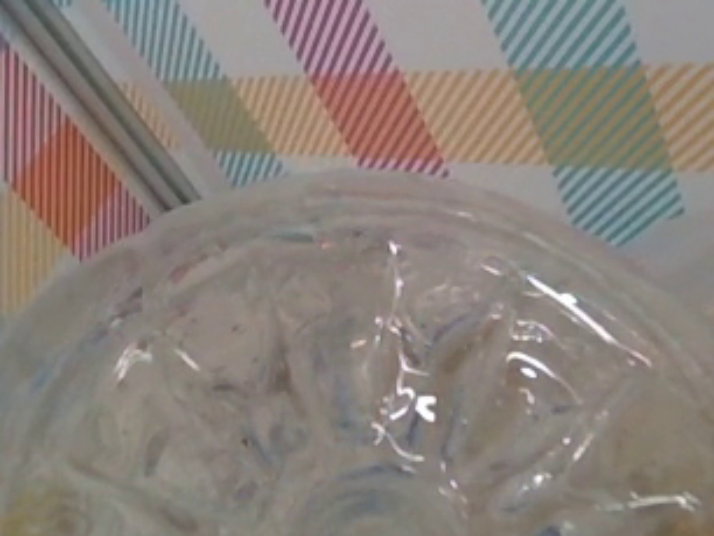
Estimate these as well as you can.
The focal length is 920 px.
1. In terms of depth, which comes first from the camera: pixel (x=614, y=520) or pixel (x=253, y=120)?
pixel (x=614, y=520)
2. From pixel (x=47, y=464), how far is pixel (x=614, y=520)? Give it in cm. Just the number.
4.7
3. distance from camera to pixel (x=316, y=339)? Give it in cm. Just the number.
8.6
